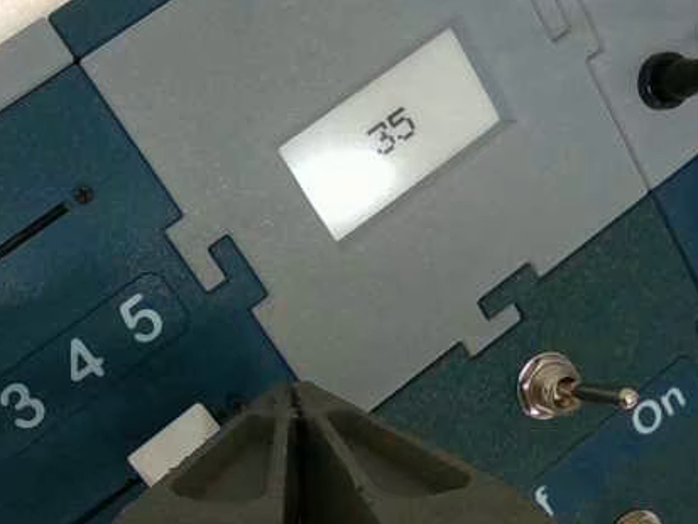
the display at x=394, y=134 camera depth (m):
0.17
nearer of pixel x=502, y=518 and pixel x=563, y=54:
pixel x=502, y=518
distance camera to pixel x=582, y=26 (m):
0.19
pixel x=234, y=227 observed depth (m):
0.16
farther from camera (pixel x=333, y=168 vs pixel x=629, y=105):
pixel x=629, y=105
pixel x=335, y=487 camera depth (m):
0.10
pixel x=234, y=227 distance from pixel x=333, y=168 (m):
0.03
